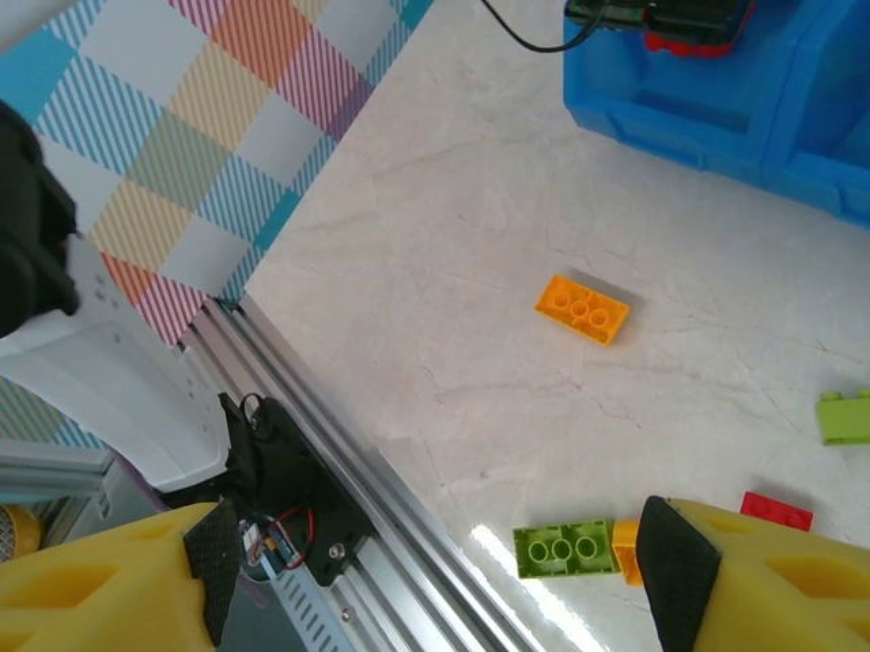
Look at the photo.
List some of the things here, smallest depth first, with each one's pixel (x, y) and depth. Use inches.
green toy brick: [843, 421]; 10.6 in
blue plastic bin: [786, 112]; 10.9 in
green toy brick: [582, 548]; 13.2 in
orange toy brick: [598, 317]; 14.7 in

